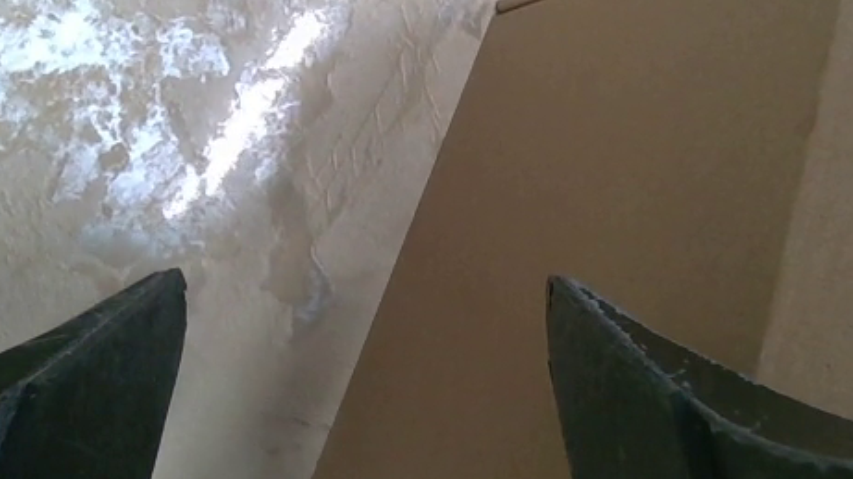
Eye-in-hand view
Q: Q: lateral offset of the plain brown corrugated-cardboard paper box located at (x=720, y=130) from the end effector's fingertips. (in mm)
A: Estimate: 80 millimetres right.
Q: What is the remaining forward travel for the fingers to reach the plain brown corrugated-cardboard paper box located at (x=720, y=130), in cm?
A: 3.4 centimetres ahead.
